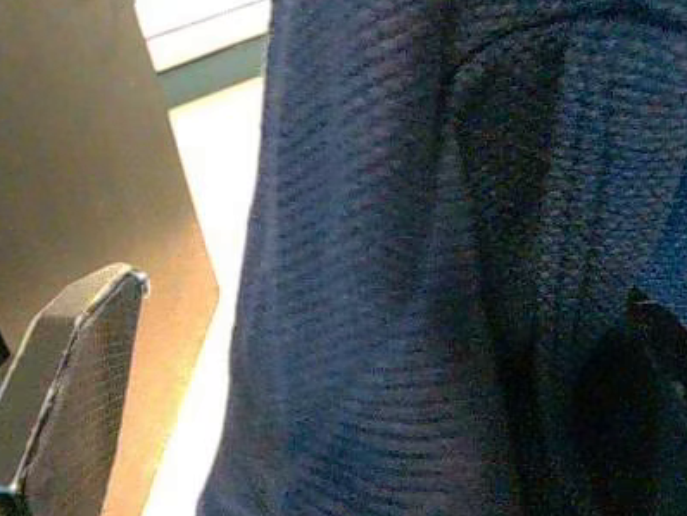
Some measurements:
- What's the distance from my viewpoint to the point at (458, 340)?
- 7.9 centimeters
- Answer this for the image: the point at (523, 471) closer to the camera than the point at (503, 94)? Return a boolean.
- false
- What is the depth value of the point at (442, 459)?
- 8.2 centimeters
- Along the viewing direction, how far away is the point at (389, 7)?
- 6.4 centimeters
